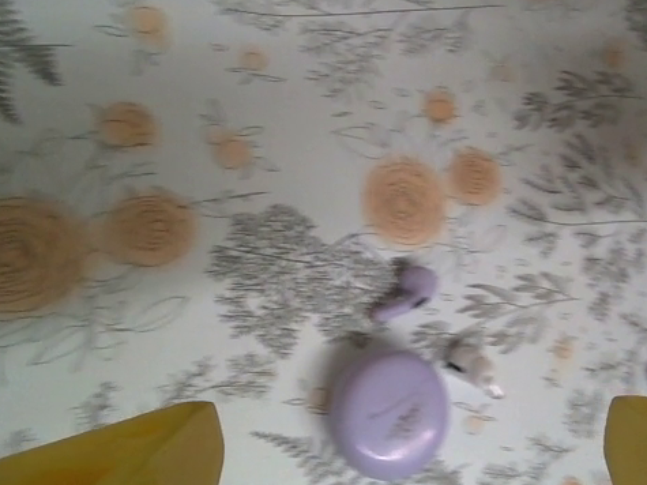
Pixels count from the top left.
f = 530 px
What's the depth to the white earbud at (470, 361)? 9.0 inches.
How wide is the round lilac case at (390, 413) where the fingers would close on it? 1.9 inches wide.
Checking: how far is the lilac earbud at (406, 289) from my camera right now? I'd say 9.0 inches.
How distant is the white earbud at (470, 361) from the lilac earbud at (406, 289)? approx 1.6 inches
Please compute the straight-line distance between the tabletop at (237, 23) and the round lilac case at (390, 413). The distance is about 6.7 inches.
